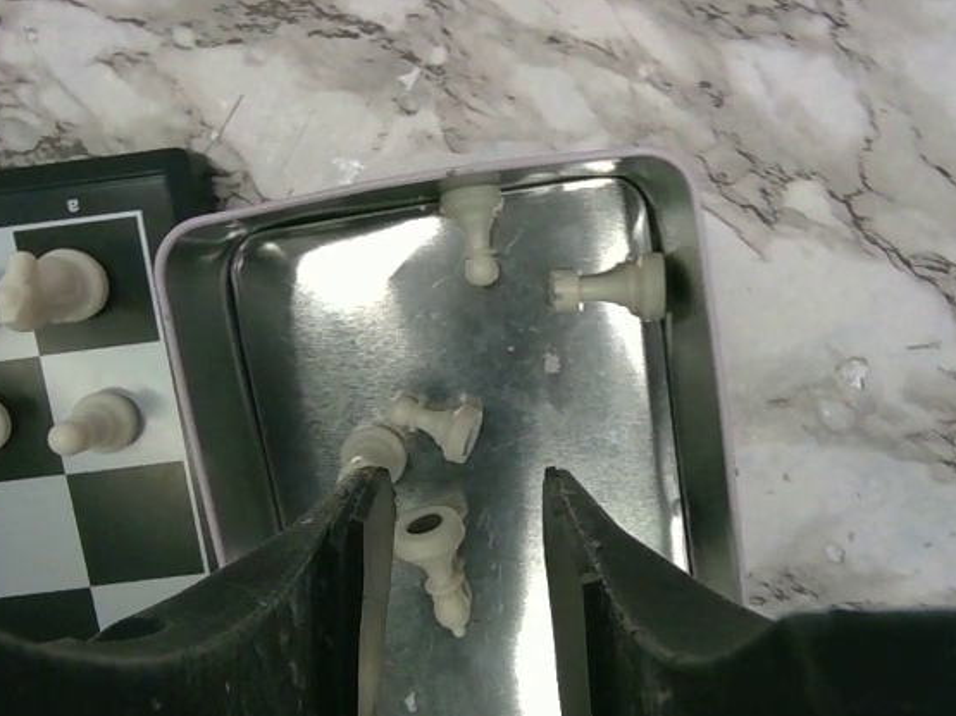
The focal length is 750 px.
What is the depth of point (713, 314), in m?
0.156
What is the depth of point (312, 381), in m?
0.206
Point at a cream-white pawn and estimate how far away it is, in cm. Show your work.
Pixel: (99, 427)
Opposite edges: (54, 426), (140, 418)
Span in the image = √((140 - 54)² + (426 - 418)²) = 86 px
Physical span ≈ 2.2 cm
Distance from the camera = focal length · physical span / span in the image = 750 · 2.2 / 86 = 19.2 cm
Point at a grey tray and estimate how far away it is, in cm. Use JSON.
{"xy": [328, 315], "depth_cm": 20.3}
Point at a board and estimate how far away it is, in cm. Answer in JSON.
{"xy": [28, 539], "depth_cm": 19.8}
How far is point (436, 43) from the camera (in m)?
0.195
